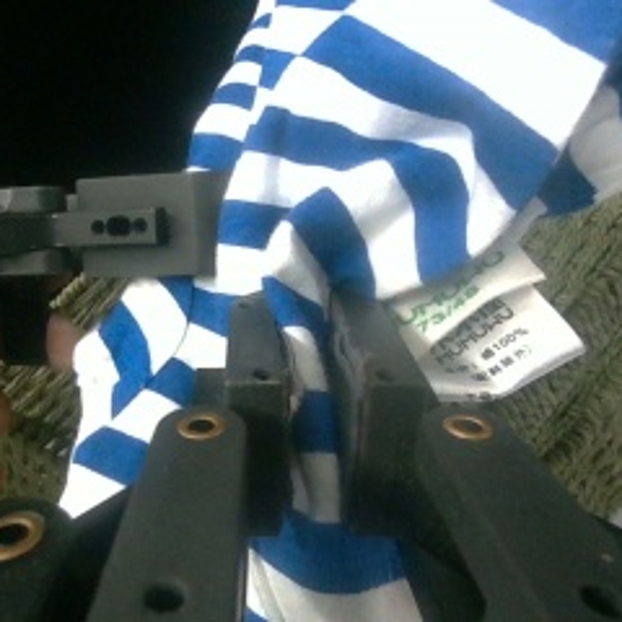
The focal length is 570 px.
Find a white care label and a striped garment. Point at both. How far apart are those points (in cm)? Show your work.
White care label: at (488, 335), depth ≈ 10.1 cm
Striped garment: at (408, 117), depth ≈ 8.9 cm
Gap in the image plane ≈ 3.9 cm
Depth gap = 10.1 − 8.9 = 1.2 cm
Total distance = √(gap in the image plane² + depth gap²) = √(3.9² + 1.2²) = 4.1 cm
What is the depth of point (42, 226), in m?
0.13
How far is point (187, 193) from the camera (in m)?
0.13
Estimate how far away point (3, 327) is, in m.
0.17
